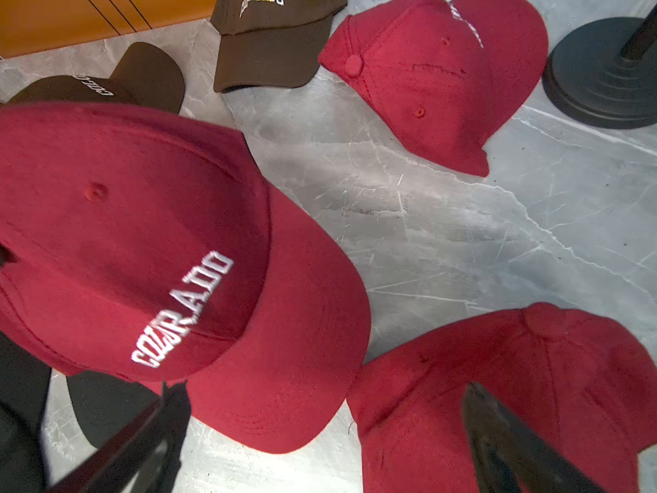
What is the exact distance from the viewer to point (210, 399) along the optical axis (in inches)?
6.33

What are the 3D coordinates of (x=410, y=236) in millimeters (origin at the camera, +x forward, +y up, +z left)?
(265, 10, -77)

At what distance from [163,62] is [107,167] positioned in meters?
0.361

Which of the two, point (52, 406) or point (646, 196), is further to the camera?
point (52, 406)

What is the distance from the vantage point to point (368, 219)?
278 mm

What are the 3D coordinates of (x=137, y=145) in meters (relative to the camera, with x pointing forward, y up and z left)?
(0.133, 0.047, 0.094)

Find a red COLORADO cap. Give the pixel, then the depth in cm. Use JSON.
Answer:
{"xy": [131, 234], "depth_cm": 13.1}

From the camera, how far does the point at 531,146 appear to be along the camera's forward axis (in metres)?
0.267

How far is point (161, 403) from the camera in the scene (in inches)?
3.23

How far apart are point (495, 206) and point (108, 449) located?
29.2cm

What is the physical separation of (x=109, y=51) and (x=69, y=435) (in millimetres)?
546

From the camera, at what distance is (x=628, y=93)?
0.245 meters

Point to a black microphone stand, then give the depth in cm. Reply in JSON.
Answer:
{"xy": [621, 72], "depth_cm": 24.9}

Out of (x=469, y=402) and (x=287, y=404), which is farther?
(x=287, y=404)

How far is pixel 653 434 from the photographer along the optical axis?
16.1 cm

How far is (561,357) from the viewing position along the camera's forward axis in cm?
12.3

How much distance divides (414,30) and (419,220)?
143mm

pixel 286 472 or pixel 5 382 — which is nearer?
pixel 286 472

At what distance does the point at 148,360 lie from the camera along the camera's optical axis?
0.144 m
